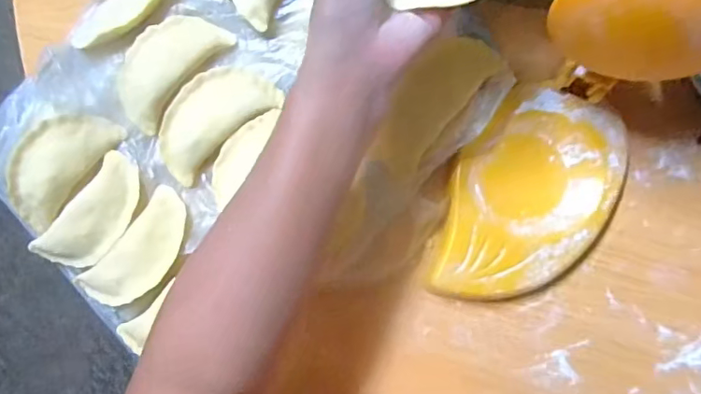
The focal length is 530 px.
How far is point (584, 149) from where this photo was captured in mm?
438

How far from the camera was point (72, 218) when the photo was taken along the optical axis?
0.394 m

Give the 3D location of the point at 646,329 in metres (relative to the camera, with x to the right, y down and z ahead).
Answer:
(0.219, 0.101, 0.435)

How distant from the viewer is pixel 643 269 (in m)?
0.439

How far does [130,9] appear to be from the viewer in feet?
1.443

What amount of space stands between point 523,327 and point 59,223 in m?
0.379

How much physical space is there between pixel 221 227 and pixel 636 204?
325 mm

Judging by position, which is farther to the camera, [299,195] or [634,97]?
[634,97]

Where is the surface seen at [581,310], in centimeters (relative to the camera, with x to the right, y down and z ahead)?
(17.5, 8.9, 43.9)

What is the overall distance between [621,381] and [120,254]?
39.9 cm

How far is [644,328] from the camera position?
0.435 meters

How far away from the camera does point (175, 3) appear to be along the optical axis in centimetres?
43.4

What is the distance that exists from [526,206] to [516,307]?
0.263ft

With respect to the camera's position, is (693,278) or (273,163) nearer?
(273,163)

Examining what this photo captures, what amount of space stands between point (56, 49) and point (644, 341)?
0.525 metres

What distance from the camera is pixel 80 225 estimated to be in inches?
15.42

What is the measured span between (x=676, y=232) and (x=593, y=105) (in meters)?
0.114

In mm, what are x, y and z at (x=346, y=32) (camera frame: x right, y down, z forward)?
(-4, -92, 307)

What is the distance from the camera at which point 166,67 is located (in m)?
0.412

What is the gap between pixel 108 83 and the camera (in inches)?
16.63

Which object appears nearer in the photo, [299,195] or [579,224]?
[299,195]
